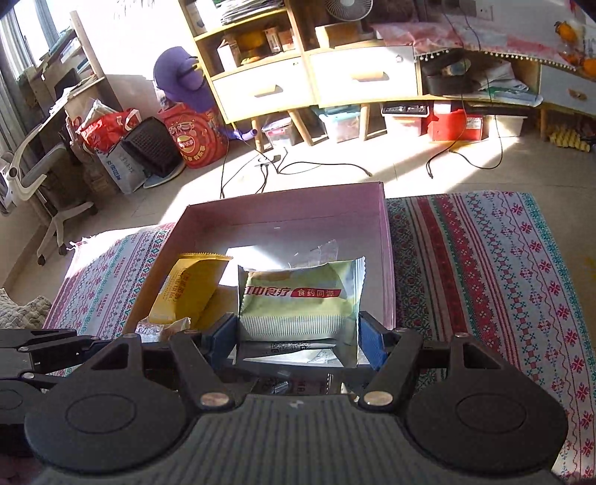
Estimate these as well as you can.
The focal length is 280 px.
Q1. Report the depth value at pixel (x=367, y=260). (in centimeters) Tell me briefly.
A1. It's about 27.2 cm away.

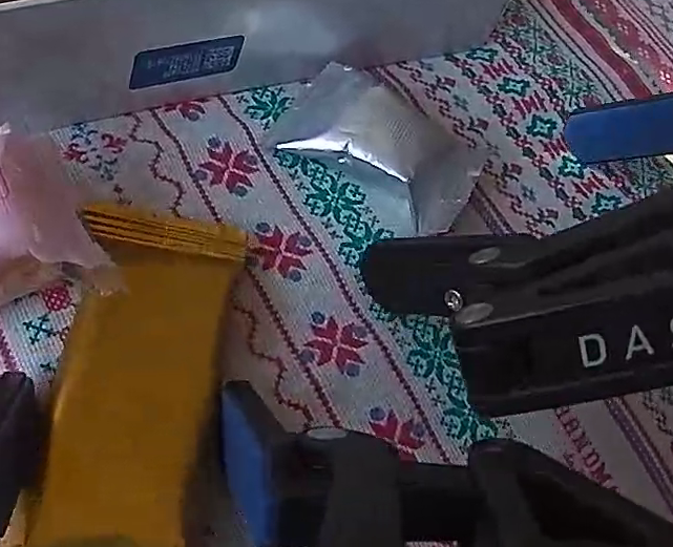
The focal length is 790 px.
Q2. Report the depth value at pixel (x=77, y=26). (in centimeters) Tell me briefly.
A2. It's about 16.6 cm away.

